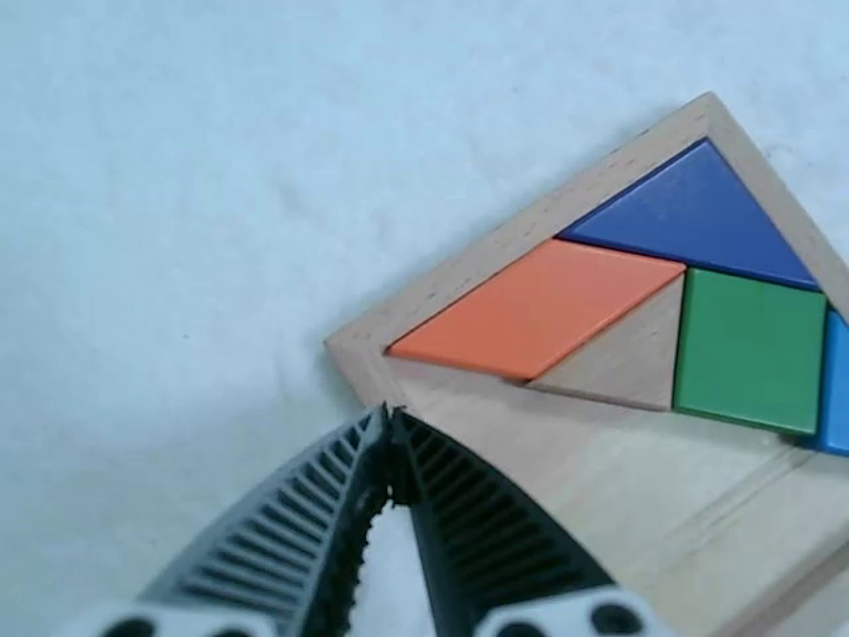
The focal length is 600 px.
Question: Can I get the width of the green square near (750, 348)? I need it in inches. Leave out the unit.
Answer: 1.4

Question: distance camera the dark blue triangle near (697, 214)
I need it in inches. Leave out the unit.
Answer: 5.9

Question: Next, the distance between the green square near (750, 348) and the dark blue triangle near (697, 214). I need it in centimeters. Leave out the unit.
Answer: 3.5

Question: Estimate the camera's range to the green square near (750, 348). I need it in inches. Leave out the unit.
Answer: 5.6

